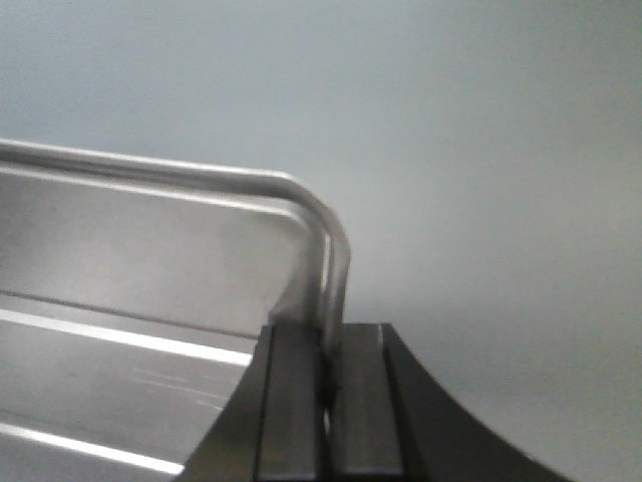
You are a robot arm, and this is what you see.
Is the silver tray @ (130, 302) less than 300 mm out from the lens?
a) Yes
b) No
a
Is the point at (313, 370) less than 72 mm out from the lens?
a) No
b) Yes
a
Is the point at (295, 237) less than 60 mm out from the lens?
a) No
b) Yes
a
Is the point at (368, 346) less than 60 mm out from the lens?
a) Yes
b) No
b
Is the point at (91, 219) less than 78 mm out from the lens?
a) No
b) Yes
a
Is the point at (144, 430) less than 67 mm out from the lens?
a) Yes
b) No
b
